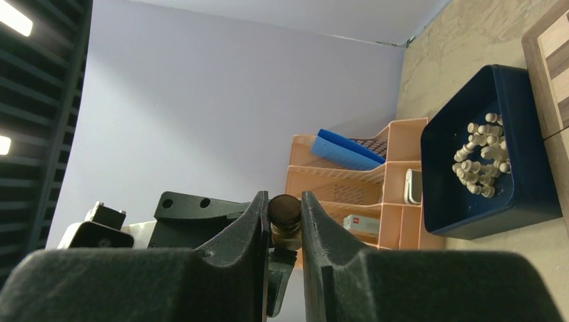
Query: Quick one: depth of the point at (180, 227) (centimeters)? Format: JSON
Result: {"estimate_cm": 20.9}
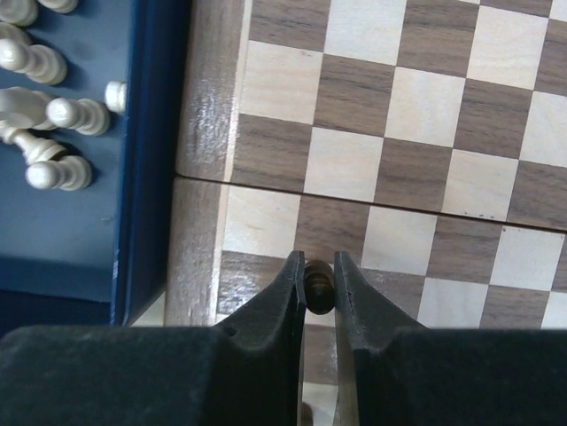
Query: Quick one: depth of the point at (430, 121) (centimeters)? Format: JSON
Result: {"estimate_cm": 15.9}
